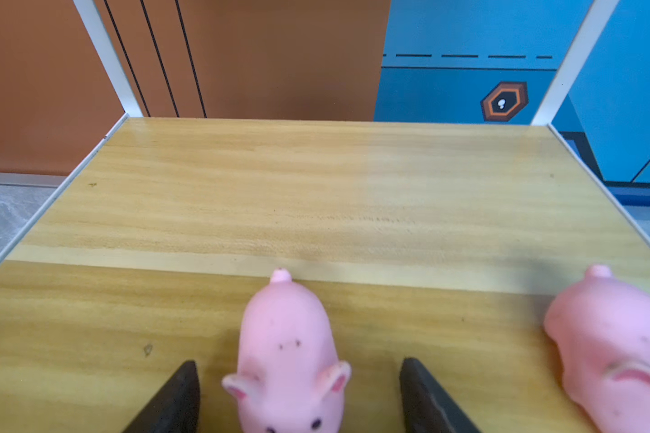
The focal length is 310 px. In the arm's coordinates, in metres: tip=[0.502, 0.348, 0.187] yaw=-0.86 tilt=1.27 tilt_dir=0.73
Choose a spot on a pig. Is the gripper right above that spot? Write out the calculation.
Pig: at (288, 375)
Where the gripper would land: (295, 373)
Offset right in the picture ≈ -0.001 m
Offset up in the picture ≈ -0.006 m
Picture right, in the arm's axes = (cos(yaw), sin(yaw)) = (cos(-0.86), sin(-0.86)) = (0.652, -0.758)
Picture up, in the arm's axes = (-sin(yaw), cos(yaw)) = (0.758, 0.652)
Move = offset right * picture right + offset up * picture up = -0.001 * (0.652, -0.758) + (-0.006) * (0.758, 0.652) = (-0.005, -0.003) m
Goal = tip + move = (0.502, 0.348) + (-0.005, -0.003) = (0.497, 0.345) m
Distance to move = sqrt((-0.005)^2 + (-0.003)^2) = 0.006 m
Lined up (within 0.02 m)? 0.006 < 0.02, so yes
